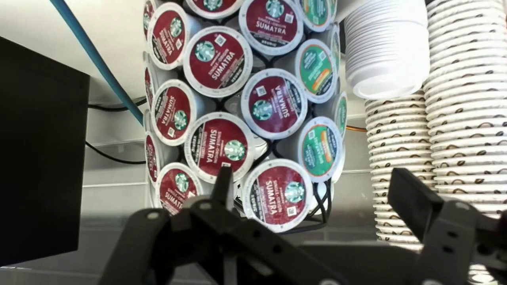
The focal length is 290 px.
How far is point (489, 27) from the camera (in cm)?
30.7
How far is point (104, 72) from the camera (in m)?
0.267
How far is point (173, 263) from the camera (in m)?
0.113
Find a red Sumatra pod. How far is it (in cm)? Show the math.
Location: (279, 196)
Edges: (247, 176), (309, 210)
Apparent size = √((309 - 247)² + (210 - 176)²) = 71 px
True size ≈ 4.9 cm
Depth = focal length × true size / apparent size = 290 × 4.9 / 71 = 20.0 cm
